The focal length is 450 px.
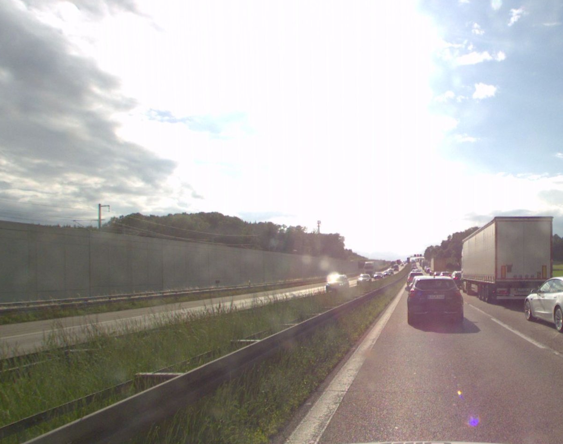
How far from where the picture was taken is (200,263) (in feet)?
186

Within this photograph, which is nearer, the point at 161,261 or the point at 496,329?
the point at 496,329

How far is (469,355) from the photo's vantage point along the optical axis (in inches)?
296

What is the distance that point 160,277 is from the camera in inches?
1924

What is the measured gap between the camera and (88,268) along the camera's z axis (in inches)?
1561

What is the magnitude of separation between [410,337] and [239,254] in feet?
192

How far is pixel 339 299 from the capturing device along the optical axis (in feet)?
44.9

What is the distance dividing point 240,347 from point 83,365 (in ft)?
4.93

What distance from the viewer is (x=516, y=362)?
21.5 ft

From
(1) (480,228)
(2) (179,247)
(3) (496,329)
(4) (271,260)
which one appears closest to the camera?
(3) (496,329)

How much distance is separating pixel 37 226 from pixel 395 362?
33.2 metres

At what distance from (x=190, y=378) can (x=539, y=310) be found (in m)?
11.1

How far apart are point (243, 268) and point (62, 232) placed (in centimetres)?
3359

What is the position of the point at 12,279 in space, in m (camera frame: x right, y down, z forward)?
(-15.68, 3.73, 33.47)

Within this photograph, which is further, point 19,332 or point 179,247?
point 179,247

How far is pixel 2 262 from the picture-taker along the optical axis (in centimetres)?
3292

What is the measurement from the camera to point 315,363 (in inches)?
276

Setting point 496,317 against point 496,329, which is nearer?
point 496,329

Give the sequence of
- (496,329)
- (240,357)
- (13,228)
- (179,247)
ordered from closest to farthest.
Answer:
(240,357), (496,329), (13,228), (179,247)

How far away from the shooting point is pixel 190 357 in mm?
4829

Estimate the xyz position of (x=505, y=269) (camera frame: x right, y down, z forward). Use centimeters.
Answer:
(982, 195, 1806)

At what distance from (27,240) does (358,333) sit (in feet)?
96.0

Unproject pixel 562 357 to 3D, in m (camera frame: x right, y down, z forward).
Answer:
(4.86, 2.29, 6.78)
